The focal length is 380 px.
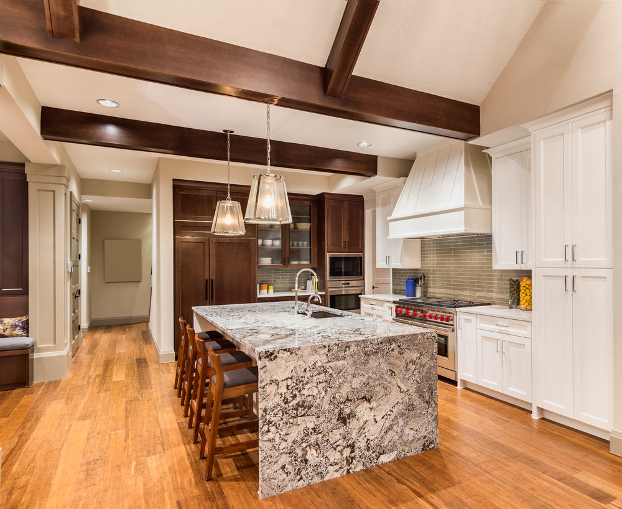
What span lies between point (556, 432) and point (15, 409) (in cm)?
481

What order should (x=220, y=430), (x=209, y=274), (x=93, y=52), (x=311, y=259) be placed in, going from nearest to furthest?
(x=93, y=52), (x=220, y=430), (x=209, y=274), (x=311, y=259)

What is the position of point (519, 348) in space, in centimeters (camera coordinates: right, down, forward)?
(190, 86, 349)

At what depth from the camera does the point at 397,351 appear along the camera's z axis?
2.67 meters

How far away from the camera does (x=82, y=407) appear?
3.70 m

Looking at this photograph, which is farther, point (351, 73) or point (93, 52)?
point (351, 73)

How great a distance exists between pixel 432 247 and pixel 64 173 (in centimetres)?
485

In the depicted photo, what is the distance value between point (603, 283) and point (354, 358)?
1.94 m

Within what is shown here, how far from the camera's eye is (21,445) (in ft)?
9.50

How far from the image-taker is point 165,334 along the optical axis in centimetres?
530

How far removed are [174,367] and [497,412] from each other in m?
3.86

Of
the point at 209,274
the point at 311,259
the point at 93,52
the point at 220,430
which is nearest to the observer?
the point at 93,52

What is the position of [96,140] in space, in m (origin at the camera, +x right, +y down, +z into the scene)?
(-2.07, -1.10, 3.68)

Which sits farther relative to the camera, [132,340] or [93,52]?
[132,340]

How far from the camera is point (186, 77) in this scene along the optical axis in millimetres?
2541

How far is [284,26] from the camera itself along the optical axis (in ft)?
8.83

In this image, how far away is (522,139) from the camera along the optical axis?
3668 millimetres

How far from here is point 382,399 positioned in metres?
2.61

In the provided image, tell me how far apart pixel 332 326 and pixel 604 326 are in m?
1.99

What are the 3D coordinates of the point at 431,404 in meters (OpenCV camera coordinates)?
(0.88, 1.09, 2.78)

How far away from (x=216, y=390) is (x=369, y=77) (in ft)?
8.80

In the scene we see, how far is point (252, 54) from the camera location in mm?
2758

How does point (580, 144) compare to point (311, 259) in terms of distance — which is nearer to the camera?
point (580, 144)
